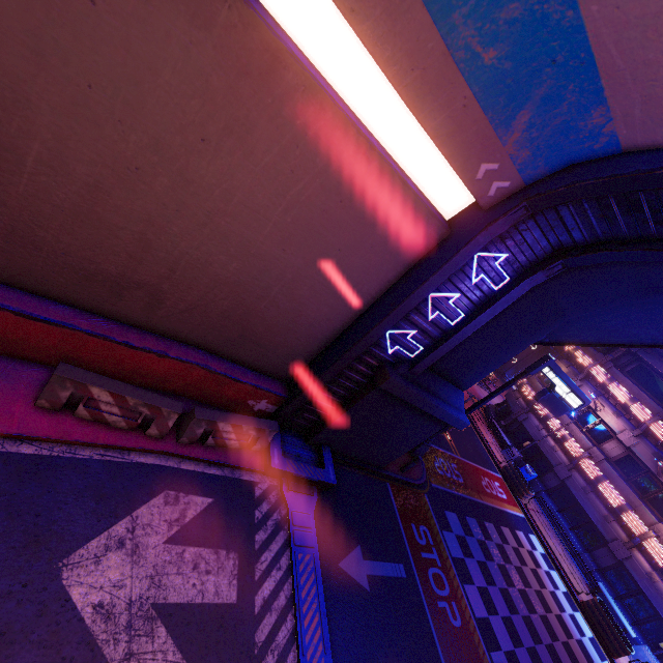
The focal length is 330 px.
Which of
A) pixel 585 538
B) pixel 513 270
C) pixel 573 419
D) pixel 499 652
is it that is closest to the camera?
pixel 513 270

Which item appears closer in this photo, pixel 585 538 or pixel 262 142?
pixel 262 142

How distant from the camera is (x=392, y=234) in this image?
766 cm

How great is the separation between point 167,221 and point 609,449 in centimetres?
2986

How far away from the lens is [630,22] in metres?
4.01

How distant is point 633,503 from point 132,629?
2760 cm

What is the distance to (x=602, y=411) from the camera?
2395 cm

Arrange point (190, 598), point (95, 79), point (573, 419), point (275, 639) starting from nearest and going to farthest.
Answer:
point (95, 79), point (190, 598), point (275, 639), point (573, 419)

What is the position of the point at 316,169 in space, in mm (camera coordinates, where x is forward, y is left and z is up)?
(6348, 288, 3104)

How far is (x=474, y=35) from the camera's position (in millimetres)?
4816

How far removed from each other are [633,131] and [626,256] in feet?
9.31

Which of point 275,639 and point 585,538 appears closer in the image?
point 275,639

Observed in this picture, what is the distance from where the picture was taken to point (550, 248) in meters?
7.89

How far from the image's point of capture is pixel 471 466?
2038 centimetres

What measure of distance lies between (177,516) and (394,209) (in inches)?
316

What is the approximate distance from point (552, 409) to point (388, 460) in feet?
29.1

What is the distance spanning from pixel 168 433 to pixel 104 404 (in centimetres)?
163

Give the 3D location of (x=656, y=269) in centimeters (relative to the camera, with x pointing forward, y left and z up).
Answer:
(771, -756, 143)

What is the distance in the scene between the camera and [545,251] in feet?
26.1

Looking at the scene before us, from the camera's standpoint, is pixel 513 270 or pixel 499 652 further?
pixel 499 652

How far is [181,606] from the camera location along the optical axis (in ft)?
19.8

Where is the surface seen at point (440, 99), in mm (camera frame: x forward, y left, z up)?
(5605, -1848, 3915)

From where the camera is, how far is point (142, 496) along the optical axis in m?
6.78
